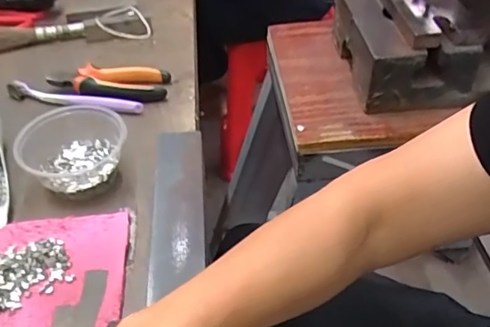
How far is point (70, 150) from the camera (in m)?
0.488
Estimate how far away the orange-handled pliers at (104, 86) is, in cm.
62.7
